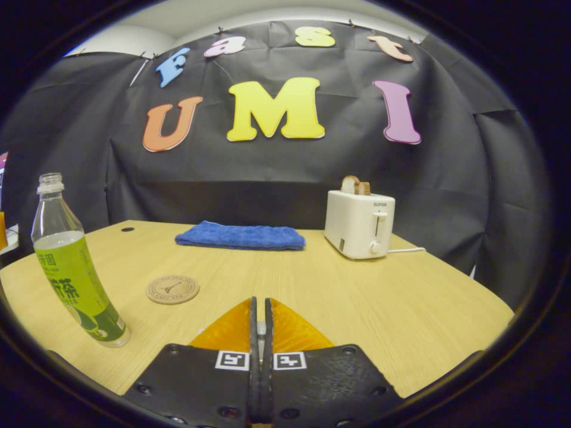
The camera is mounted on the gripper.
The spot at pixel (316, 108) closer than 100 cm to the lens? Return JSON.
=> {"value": true}
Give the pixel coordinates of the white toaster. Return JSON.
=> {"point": [360, 224]}
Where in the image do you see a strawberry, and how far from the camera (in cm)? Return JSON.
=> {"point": null, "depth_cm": null}
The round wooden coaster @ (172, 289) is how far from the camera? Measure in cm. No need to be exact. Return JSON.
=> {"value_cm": 24}
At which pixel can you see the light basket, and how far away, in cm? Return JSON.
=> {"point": null, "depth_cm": null}
